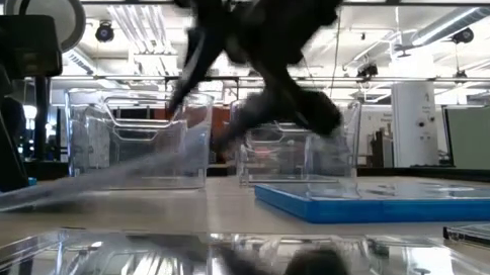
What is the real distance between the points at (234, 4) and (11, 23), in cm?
18.1
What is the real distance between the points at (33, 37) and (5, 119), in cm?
10.6
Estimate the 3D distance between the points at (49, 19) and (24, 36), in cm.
2.5
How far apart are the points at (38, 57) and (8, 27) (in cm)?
2.9
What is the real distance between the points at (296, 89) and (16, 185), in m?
0.224
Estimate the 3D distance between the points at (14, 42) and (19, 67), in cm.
3.0
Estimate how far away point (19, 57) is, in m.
0.255
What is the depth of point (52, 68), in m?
0.282
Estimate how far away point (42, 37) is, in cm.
25.2
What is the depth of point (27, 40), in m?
0.247
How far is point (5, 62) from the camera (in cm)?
25.5
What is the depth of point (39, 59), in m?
0.265
